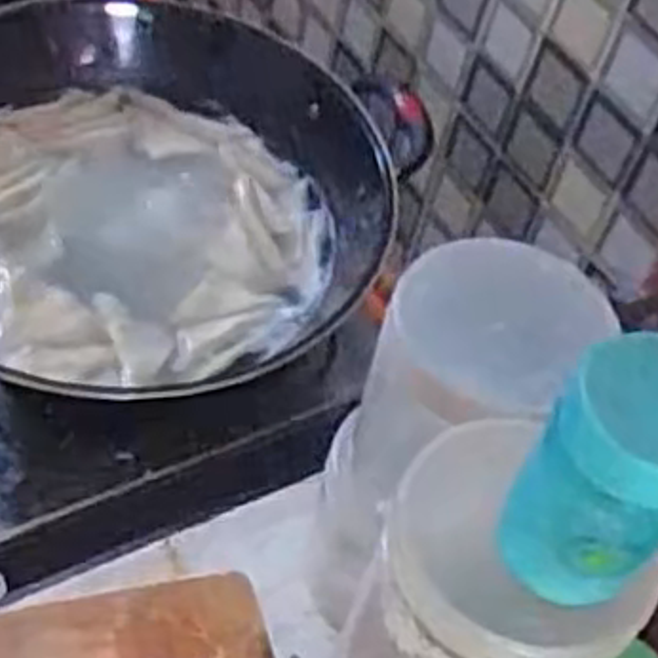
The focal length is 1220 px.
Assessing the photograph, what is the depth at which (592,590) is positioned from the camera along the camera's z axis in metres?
0.391

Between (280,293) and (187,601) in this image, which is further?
(280,293)

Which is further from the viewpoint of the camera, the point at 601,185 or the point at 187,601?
the point at 601,185

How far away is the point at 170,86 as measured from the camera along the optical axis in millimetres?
870

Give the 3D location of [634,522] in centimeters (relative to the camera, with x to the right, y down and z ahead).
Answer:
(8.5, 5.5, 36.0)

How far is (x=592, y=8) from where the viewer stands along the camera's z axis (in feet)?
2.468

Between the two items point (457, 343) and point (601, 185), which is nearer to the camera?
point (457, 343)

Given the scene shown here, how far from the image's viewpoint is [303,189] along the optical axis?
0.837 m

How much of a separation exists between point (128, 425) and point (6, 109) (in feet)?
0.797

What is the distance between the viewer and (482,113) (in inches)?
34.56

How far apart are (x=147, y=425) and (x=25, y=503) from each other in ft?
0.302

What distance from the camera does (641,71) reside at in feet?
2.407

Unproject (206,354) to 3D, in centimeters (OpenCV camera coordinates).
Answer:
(-7.5, 1.6, 73.8)

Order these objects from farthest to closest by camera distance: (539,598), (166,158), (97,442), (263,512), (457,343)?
(166,158) → (97,442) → (263,512) → (457,343) → (539,598)

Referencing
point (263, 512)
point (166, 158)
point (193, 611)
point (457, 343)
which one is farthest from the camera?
point (166, 158)

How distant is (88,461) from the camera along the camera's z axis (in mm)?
748

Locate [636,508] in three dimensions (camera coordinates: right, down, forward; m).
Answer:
(0.084, 0.050, 0.354)

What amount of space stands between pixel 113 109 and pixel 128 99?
14 millimetres

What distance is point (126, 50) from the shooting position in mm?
867

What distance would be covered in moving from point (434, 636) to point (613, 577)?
0.065 metres

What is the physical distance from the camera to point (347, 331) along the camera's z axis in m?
0.834

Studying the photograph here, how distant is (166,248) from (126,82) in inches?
5.87

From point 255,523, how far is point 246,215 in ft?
0.778
